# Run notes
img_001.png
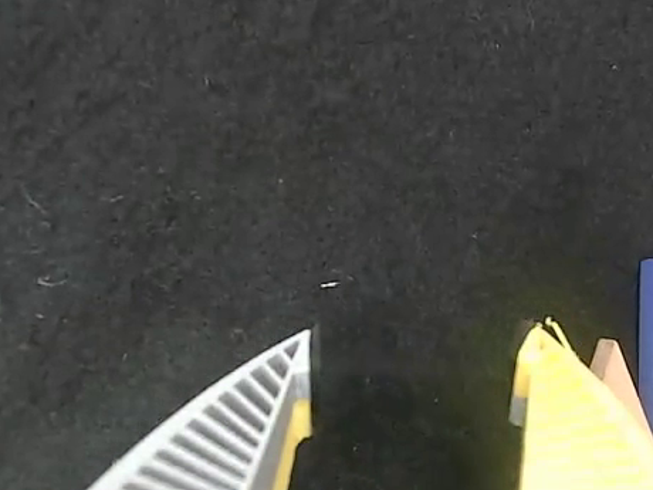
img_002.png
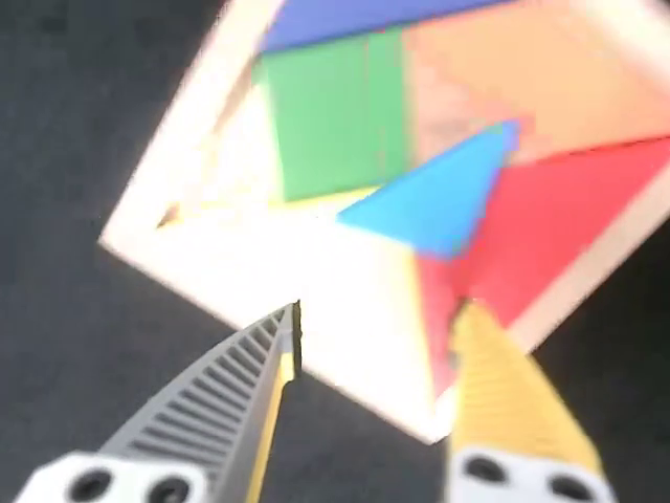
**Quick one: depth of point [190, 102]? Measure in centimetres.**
12.3cm

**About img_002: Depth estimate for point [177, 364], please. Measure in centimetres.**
15.6cm

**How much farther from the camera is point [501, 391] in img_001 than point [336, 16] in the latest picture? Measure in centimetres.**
4.9cm

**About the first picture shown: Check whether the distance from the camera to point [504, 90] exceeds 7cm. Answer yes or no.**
Yes

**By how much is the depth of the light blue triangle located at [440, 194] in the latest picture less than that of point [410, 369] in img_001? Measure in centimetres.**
3.6cm

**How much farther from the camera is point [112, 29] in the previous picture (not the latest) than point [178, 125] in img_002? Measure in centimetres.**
3.0cm

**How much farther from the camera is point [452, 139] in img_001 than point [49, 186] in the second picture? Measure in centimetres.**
3.0cm

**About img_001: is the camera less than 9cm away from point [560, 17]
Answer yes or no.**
No

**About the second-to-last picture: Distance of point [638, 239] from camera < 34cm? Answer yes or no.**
Yes

